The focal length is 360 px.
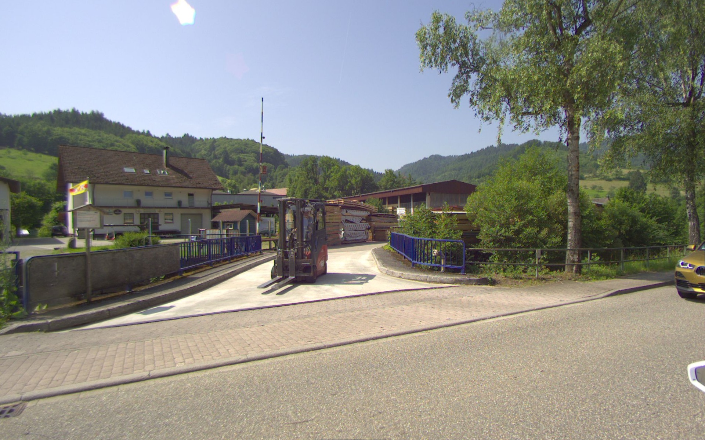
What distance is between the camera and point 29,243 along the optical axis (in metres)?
33.9

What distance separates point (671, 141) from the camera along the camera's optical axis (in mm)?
17889

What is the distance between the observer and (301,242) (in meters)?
9.60

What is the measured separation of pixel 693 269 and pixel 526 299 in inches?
157

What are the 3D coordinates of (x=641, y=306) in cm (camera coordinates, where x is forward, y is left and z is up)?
(712, -564, -158)

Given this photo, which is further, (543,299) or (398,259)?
(398,259)

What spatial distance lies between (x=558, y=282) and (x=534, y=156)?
1942 centimetres

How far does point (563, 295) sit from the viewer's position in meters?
8.08

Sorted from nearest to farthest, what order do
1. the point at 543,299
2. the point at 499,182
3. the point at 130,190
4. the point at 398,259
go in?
the point at 543,299, the point at 398,259, the point at 499,182, the point at 130,190

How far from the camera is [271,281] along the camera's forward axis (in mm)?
8978

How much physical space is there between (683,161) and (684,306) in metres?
14.1

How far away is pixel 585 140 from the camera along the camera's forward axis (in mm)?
21198

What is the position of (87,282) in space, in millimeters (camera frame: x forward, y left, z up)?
(6907, 5116, -1109)

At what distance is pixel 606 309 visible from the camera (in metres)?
6.86

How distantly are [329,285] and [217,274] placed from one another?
135 inches

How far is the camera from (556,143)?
11.0 meters

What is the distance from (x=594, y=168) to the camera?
20673 millimetres

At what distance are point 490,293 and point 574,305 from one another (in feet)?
5.25

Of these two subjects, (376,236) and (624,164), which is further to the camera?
(376,236)

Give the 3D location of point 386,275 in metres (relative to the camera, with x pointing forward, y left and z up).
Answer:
(10.15, -0.88, -1.43)

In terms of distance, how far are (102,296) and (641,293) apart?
1828cm

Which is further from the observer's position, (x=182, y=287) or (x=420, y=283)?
(x=420, y=283)

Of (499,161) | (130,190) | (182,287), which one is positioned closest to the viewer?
(182,287)
